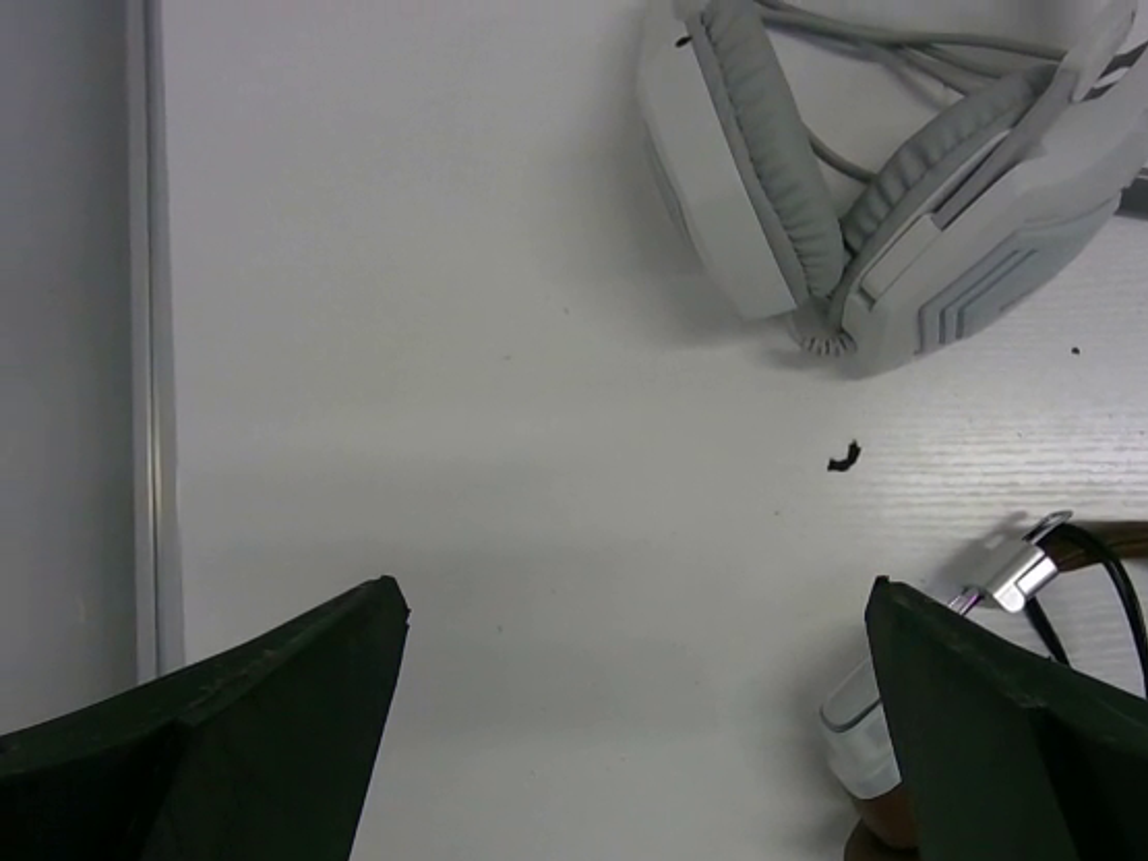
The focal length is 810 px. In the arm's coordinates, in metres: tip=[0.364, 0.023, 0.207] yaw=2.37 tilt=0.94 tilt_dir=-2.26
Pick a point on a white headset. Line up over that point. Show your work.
White headset: at (892, 187)
Spot straight below the gripper: (707, 570)
Gap right in the image ≈ 0.069 m
Gap up in the image ≈ 0.127 m
Image right, in the arm's axes = (cos(yaw), sin(yaw)) = (cos(2.37), sin(2.37)) = (-0.717, 0.697)
Image up, in the arm's axes = (-sin(yaw), cos(yaw)) = (-0.697, -0.717)
Move = gap right × image right + gap up × image up = 0.069 × (-0.717, 0.697) + 0.127 × (-0.697, -0.717) = (-0.138, -0.043) m
Goal = tip + move = (0.364, 0.023) + (-0.138, -0.043) = (0.226, -0.020) m
Length of the move = √((-0.138)² + (-0.043)²) = 0.145 m
Lined up already (within 0.02 m)? 0.145 ≥ 0.02, so no
